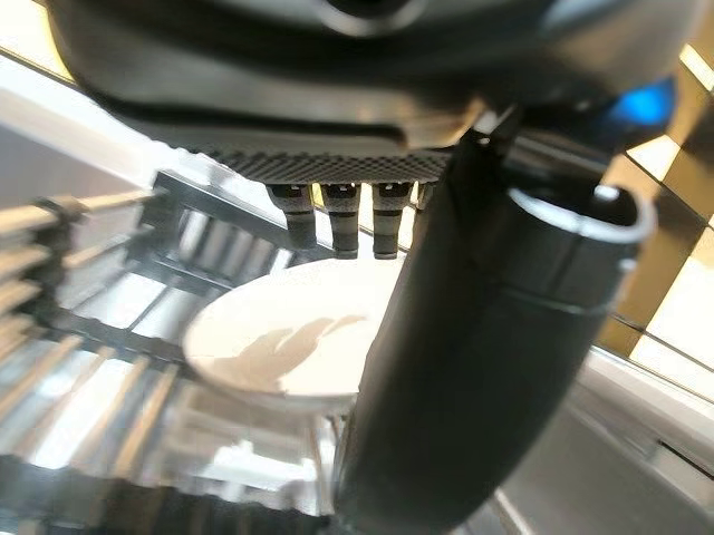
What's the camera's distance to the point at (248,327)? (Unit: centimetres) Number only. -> 23.1
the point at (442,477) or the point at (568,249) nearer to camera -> point at (568,249)
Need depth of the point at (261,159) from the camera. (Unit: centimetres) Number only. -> 7.6
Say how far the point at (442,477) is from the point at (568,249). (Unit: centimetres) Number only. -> 5.2
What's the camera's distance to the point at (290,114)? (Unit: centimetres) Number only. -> 5.2
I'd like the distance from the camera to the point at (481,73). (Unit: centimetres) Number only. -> 4.3
